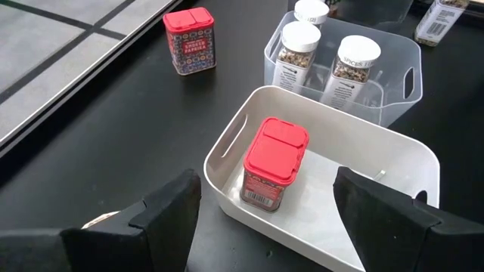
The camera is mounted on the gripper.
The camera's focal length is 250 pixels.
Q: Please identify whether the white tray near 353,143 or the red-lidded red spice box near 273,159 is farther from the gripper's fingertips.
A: The white tray.
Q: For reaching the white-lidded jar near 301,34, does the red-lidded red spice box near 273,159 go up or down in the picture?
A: Up.
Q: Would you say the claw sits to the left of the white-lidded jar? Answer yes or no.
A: Yes.
